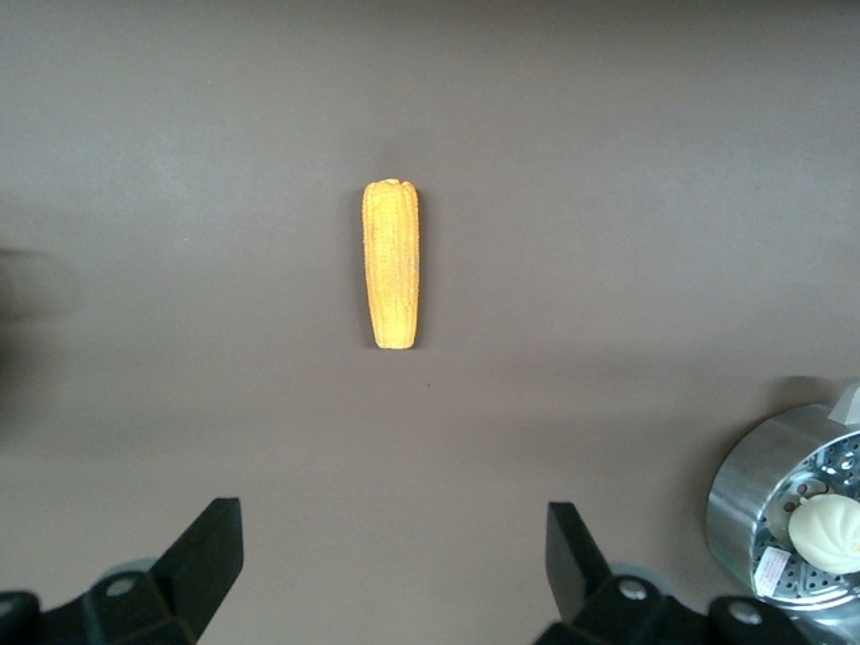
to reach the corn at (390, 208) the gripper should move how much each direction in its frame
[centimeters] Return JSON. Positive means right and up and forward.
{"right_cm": -2.4, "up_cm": 12.7, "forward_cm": 31.2}
